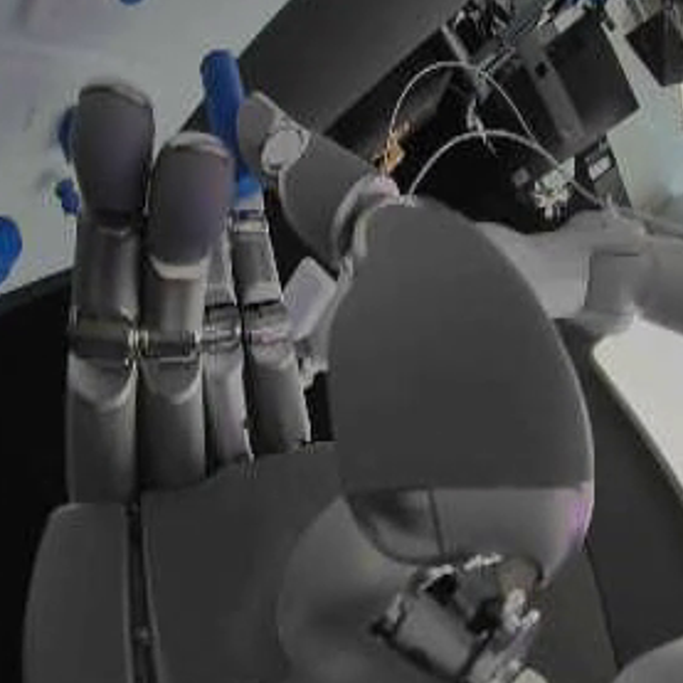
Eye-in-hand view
- How far from the camera would you say pixel x=486, y=23 is? Reply in plain English.
- The estimated depth of pixel x=486, y=23 from the camera is 143.6 centimetres.
- What is the distance between pixel x=486, y=23 and pixel x=556, y=97, measured point to point? Reply in plain English.
- Straight-line distance, pixel x=486, y=23 to pixel x=556, y=97: 99.1 centimetres.
- I'd like to know the distance between pixel x=346, y=1 and pixel x=173, y=122. Reply in plain English.
- The direct distance between pixel x=346, y=1 and pixel x=173, y=122 works out to 17.5 centimetres.
- Guess how far pixel x=173, y=122 is from the lens. Reply in plain English.
- In this image, the depth of pixel x=173, y=122 is roughly 21.3 centimetres.
